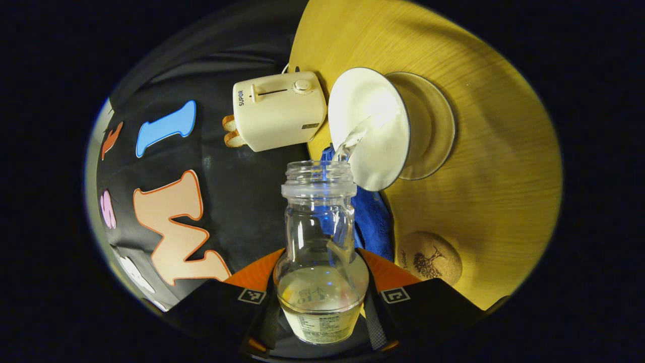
Input: Is the spot at (x=326, y=99) located more distant from the camera compared to the spot at (x=288, y=133)? True or false?
Output: false
Input: please estimate depth for the spot at (x=245, y=150)
Tell me briefly.
Output: Somewhere near 44.4cm.
Input: Where in the image do you see a round cork coaster, and how far from the camera (in centimeters)? Not visible? Then just say "unknown".
Output: (x=429, y=257), 15.4cm
